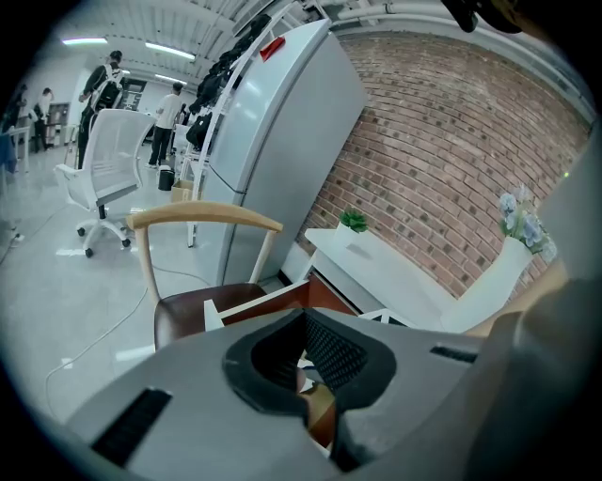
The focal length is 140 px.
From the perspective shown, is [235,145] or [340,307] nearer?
[340,307]

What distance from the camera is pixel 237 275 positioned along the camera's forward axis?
833 mm

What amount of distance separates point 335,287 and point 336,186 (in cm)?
73.2

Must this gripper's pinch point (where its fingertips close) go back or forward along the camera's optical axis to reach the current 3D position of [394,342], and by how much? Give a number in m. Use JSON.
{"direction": "back", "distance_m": 0.055}

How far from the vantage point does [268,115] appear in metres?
0.401

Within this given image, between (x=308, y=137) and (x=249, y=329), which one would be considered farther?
(x=308, y=137)

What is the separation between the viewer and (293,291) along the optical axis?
1.216 feet

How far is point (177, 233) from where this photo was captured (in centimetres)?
101.6

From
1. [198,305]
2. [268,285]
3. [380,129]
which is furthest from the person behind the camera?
[268,285]

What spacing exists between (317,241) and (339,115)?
0.749m

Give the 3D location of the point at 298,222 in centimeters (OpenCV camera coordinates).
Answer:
(-2.5, -11.6, 95.5)

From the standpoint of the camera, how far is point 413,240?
2.091 feet

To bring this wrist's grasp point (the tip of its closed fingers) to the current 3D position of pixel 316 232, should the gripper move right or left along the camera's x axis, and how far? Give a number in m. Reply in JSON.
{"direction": "right", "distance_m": 0.026}

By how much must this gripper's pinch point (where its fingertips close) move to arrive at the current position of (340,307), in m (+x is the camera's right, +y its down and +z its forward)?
(0.093, 0.131, 0.243)

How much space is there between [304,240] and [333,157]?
59.6 cm

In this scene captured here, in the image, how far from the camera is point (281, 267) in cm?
116.9

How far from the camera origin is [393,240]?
703mm

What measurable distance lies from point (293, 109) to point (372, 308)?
0.716 meters

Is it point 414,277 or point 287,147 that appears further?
point 287,147

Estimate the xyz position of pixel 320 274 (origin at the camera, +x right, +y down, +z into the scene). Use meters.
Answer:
(0.050, 0.099, 0.386)

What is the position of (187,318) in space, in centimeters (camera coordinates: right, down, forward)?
(-31.3, 21.6, 29.6)

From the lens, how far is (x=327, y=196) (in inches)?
37.05

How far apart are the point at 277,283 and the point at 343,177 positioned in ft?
3.116

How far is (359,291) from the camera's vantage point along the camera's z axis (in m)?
0.291

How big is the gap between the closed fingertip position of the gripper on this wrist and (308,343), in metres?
0.031

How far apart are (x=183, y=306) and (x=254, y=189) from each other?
1.651 feet

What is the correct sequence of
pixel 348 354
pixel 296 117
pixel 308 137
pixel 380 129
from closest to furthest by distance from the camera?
pixel 348 354, pixel 296 117, pixel 308 137, pixel 380 129
